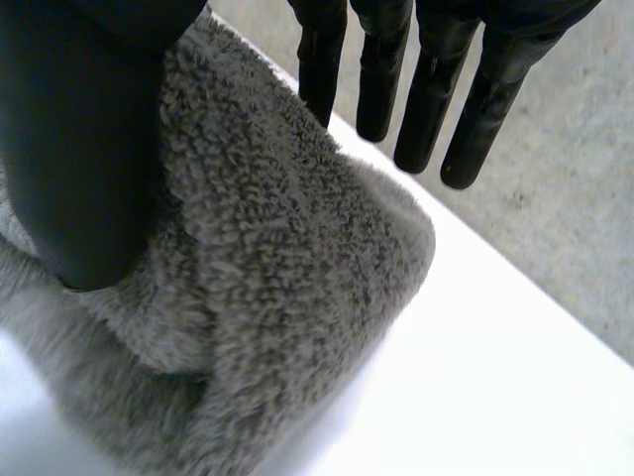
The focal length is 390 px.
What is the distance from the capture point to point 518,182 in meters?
0.54

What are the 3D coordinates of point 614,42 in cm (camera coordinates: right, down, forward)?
(36.5, -23.3, 47.0)

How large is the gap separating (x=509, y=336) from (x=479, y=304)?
1.35 inches

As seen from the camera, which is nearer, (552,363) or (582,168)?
(552,363)

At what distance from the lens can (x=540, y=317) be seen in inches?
16.47

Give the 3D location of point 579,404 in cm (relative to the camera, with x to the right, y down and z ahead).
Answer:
(20.3, 12.9, 29.5)

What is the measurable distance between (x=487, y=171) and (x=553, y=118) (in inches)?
4.05

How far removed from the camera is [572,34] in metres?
0.49

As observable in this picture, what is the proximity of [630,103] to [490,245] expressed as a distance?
0.24 metres

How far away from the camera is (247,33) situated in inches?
31.08

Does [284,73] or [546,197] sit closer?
[546,197]

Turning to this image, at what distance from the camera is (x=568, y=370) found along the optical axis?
0.34m

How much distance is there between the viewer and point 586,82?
0.49 metres

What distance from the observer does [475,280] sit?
39.0 cm

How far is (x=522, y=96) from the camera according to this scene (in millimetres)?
528

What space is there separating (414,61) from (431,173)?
17.4cm

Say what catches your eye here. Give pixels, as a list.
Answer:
- towel (297, 297)

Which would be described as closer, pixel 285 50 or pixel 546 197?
pixel 546 197
